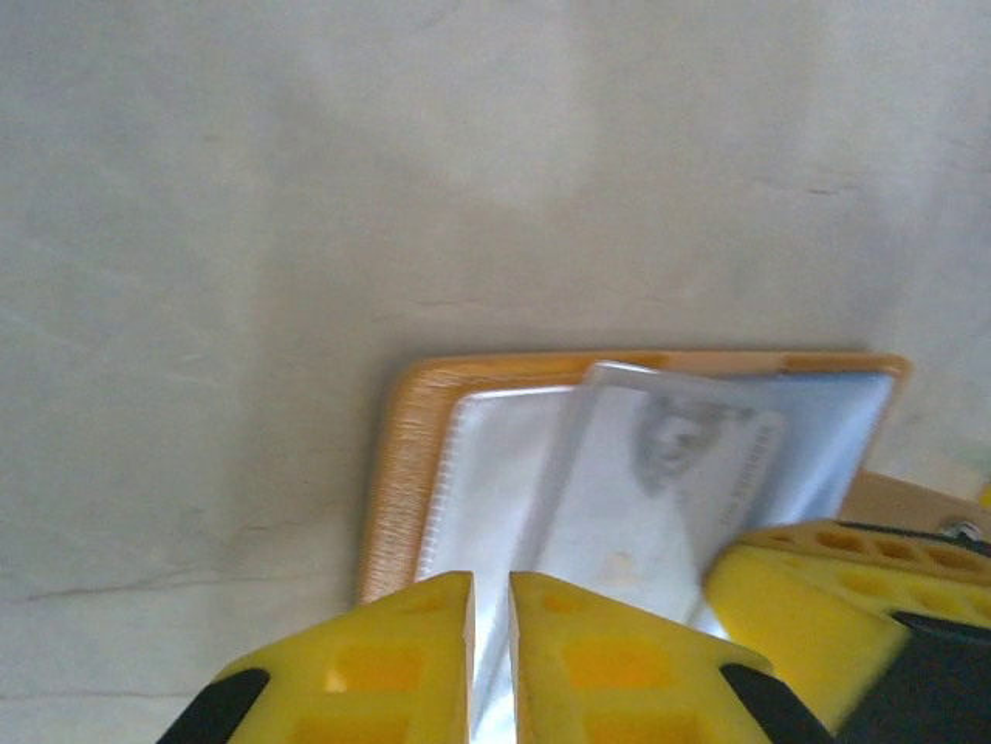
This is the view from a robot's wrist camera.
How far ahead of the fingertips is the grey-white credit card @ 666,467, measured along the gripper's pointing direction?
Answer:
0.040 m
From the wrist camera view, is the grey-white credit card @ 666,467 on the gripper's left side?
Answer:
no
